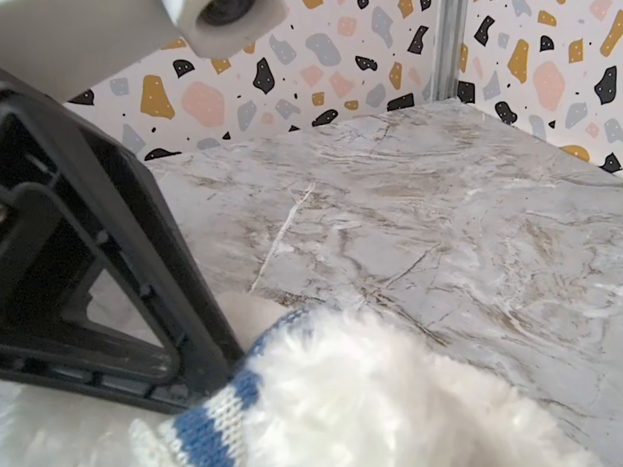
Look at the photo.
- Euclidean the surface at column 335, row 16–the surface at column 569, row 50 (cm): 33.1
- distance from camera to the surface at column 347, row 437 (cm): 7.8
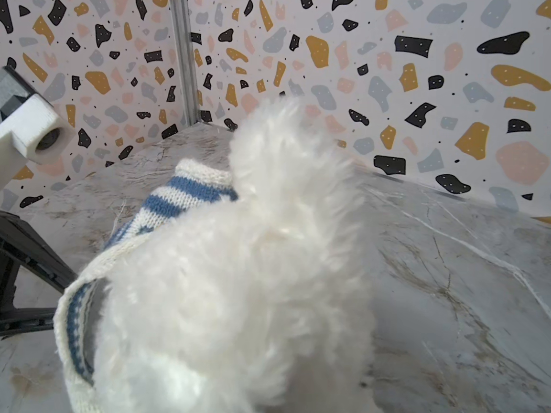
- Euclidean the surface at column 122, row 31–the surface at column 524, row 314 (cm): 81.9
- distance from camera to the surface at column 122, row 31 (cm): 67.7
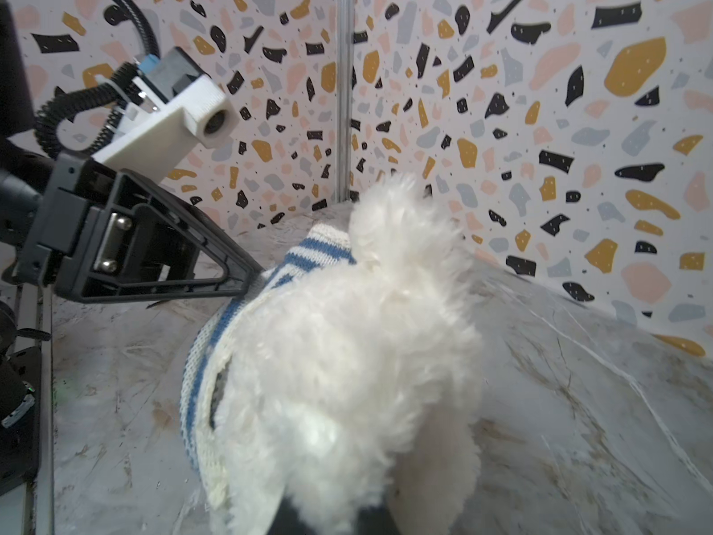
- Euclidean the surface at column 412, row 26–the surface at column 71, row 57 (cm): 63.8
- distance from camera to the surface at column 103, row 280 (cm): 13.9
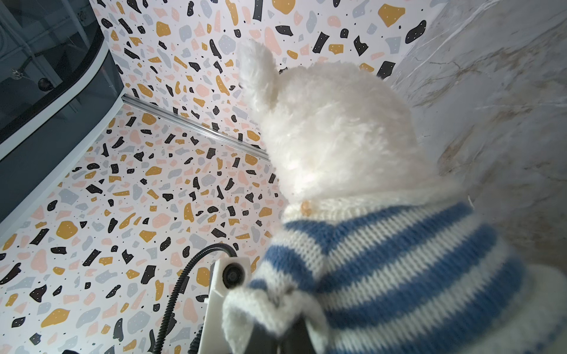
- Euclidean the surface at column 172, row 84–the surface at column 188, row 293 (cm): 74.7
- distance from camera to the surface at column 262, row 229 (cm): 83.8
